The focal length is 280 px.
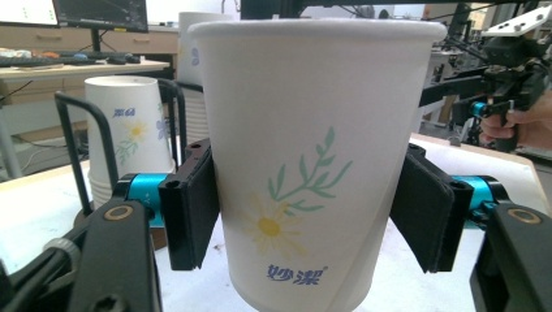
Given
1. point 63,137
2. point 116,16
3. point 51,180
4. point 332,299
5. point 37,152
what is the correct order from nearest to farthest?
point 332,299, point 51,180, point 116,16, point 37,152, point 63,137

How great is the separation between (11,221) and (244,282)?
0.990 feet

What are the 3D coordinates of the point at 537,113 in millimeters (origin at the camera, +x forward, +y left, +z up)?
(323, -300, 49)

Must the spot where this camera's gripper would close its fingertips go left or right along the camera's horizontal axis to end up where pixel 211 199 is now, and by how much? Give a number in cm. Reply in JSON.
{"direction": "left", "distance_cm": 2.9}

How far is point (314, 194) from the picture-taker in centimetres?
6.9

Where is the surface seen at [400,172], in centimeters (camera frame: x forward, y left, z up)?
(8.1, -3.6, -0.5)

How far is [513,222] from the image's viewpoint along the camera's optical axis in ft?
0.198

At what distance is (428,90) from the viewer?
1.281 feet

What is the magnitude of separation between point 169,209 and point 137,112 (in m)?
0.176

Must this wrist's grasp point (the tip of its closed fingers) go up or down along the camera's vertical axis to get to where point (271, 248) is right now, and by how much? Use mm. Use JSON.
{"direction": "down", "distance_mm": 18}

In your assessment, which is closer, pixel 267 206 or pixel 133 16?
pixel 267 206

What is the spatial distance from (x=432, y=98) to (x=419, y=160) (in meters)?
0.366

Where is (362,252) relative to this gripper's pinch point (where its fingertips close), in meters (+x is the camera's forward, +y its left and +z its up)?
(-0.032, -0.015, -0.021)

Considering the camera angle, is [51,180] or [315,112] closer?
[315,112]

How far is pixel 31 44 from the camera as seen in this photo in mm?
1879

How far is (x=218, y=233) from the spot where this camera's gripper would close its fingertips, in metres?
0.183

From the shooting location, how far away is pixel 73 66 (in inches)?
49.03

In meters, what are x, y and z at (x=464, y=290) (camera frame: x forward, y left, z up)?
(0.224, -0.150, -0.108)

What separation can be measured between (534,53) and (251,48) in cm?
40.8

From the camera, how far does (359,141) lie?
65mm

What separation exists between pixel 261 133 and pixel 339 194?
0.079 feet

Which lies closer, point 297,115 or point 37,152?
point 297,115

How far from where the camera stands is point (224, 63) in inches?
2.55

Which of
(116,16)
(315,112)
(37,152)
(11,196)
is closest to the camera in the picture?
(315,112)

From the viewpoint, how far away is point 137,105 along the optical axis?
0.219 metres

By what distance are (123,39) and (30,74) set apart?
1.401 meters

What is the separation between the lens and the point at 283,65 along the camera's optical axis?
0.191ft
